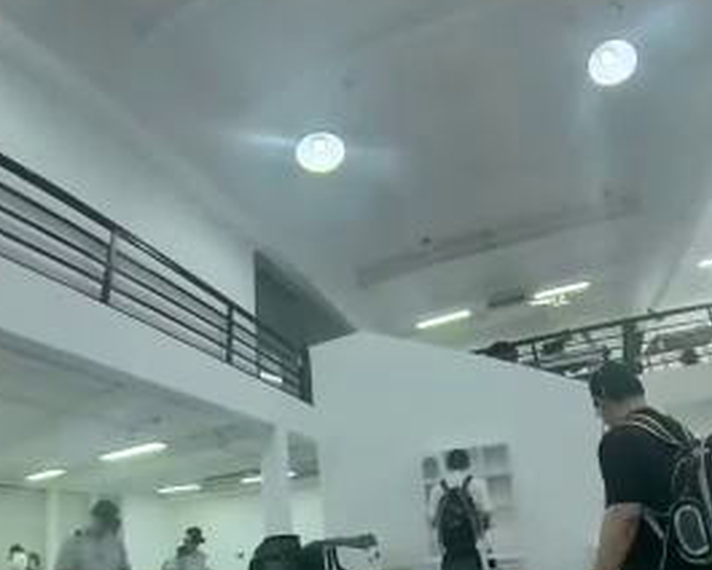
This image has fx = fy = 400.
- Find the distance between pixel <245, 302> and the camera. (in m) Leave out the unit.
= 6.14
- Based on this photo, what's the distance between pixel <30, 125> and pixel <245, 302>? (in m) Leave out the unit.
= 3.67
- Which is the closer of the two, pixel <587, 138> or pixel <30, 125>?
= pixel <30, 125>
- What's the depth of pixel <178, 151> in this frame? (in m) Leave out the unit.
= 5.84
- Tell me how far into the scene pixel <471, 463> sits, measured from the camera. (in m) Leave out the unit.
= 4.61
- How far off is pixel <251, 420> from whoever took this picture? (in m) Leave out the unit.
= 4.80
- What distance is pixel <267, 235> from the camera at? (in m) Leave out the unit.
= 7.28
